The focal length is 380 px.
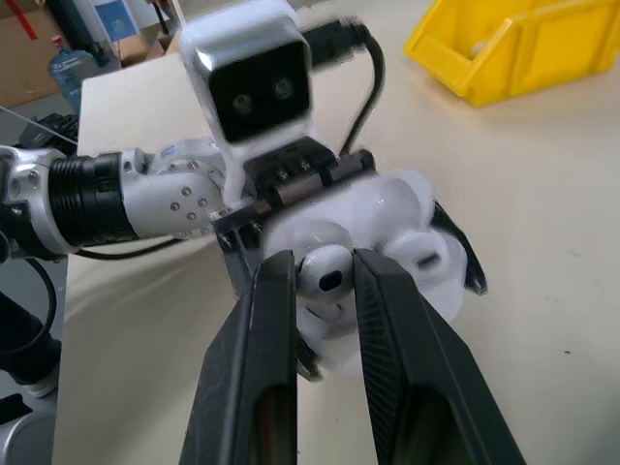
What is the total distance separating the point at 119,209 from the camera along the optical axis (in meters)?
0.24

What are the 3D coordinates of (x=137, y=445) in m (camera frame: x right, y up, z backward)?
(-0.097, -0.122, -0.217)

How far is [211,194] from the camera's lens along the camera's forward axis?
9.74 inches

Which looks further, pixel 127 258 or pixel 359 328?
pixel 127 258

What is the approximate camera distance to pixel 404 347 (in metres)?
0.06

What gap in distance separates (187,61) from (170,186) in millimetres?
114

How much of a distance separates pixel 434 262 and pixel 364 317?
0.05m

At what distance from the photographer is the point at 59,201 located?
234 millimetres

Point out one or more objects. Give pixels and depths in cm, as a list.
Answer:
- earbud (324, 275): 10.6 cm

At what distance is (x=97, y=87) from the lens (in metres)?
0.66

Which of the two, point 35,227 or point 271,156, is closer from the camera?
point 271,156

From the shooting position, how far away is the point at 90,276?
316mm

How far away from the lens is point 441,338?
6.6 centimetres

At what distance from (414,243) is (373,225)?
0.01 meters

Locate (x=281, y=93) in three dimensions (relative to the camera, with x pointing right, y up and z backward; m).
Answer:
(-0.010, 0.056, -0.154)

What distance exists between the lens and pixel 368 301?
0.08 meters

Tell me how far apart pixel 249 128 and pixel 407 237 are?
8.1cm
